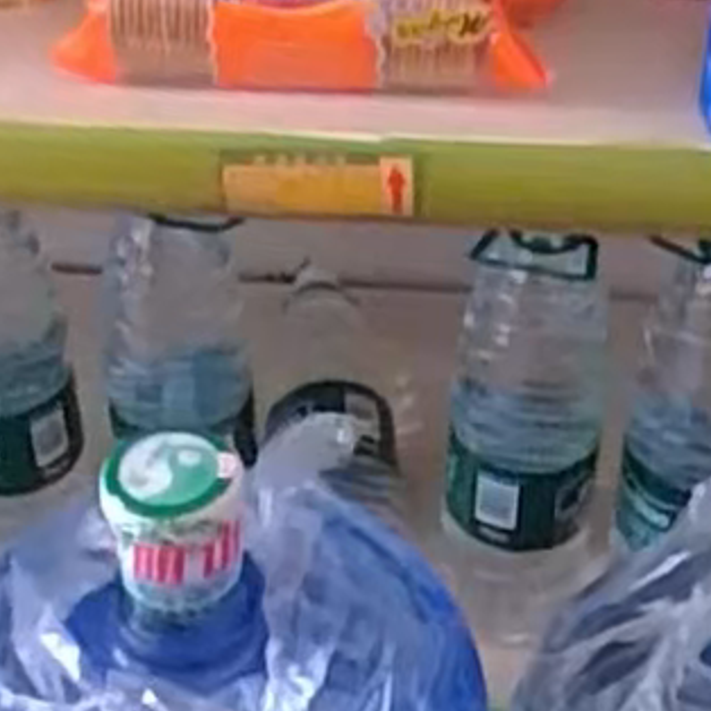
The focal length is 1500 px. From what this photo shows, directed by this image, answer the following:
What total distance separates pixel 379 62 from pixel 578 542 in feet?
1.09

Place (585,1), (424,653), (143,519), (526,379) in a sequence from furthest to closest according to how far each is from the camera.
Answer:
(526,379), (585,1), (424,653), (143,519)

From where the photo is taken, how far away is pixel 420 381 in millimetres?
1121

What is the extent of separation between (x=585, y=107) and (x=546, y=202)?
5.1 centimetres

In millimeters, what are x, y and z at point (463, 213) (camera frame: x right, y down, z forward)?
(51, -68, 717)

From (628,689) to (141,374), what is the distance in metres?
0.37

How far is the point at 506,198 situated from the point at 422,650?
0.21 m

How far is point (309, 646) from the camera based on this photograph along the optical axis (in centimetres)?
61.6

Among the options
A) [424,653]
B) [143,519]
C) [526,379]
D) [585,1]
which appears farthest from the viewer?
[526,379]

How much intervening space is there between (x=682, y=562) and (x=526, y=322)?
0.21 metres

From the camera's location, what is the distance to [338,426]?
28.98 inches

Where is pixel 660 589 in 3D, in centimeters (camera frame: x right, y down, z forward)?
(13.8, 10.6, 69.0)

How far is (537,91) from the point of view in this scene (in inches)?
27.71

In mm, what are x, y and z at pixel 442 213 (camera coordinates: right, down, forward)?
(42, -68, 719)

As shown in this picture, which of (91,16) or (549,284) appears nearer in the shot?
(91,16)

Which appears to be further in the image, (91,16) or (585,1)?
(585,1)

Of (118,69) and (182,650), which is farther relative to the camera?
(118,69)

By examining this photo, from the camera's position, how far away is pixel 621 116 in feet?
2.35

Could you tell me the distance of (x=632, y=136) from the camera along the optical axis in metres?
0.71

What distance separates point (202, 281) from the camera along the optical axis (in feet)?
2.81

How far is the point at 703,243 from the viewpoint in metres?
0.75

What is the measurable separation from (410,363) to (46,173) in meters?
0.45

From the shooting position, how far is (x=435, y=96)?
718 mm
